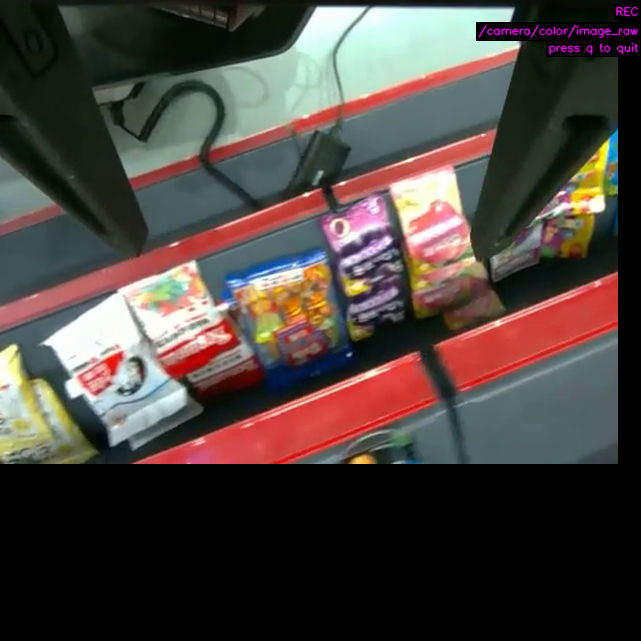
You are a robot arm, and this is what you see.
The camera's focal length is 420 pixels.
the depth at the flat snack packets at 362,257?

71.0 centimetres

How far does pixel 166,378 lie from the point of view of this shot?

70.0 centimetres

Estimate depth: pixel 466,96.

105.8 centimetres

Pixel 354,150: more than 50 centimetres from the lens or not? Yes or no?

yes

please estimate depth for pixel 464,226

70.1 centimetres

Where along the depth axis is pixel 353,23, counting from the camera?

104.1 centimetres

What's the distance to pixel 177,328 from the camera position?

68.5 centimetres

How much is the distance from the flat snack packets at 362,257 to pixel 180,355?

33.4 centimetres

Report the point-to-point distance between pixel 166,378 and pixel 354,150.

66.3 centimetres

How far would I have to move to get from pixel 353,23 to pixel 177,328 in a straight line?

82.9 centimetres

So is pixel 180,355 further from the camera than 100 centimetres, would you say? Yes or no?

no

